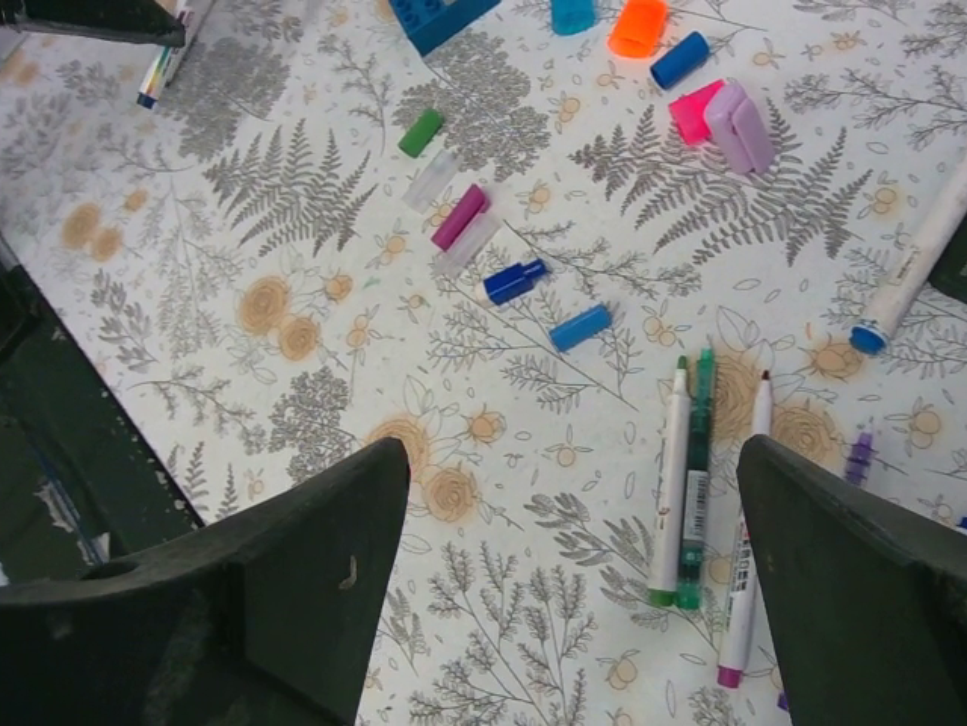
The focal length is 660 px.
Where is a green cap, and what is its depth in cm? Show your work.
Pixel: (429, 121)
Endpoints: (405, 153), (437, 111)
Size in the image = sqrt((437 - 405)**2 + (153 - 111)**2) = 53 px
Actual size ~ 3.3 cm
Distance from the camera = focal length * actual size / size in the image = 660 * 3.3 / 53 = 41.1 cm
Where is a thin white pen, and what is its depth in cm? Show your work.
Pixel: (661, 583)
Endpoints: (659, 606), (687, 376)
Size in the image = sqrt((687 - 659)**2 + (606 - 376)**2) = 232 px
Actual size ~ 10.3 cm
Distance from the camera = focal length * actual size / size in the image = 660 * 10.3 / 232 = 29.3 cm
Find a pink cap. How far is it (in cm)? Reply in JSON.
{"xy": [688, 106], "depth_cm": 34.2}
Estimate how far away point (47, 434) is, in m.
0.441
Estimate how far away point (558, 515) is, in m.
0.312
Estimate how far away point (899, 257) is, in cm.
28.6
